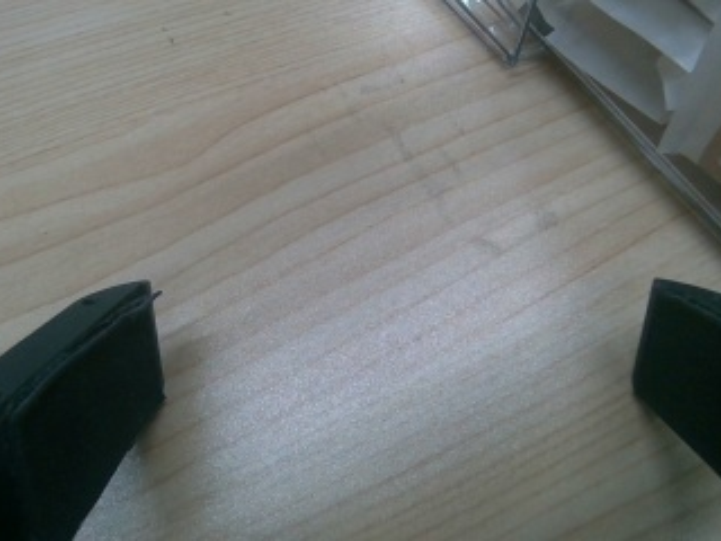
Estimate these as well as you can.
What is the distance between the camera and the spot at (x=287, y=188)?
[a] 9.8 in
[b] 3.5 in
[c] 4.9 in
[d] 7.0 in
c
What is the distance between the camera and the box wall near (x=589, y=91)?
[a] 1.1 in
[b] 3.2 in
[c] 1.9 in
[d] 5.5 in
d
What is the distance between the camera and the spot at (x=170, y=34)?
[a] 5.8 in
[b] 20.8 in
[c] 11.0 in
a
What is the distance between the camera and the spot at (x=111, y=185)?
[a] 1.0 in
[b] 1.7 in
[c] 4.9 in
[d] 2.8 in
c
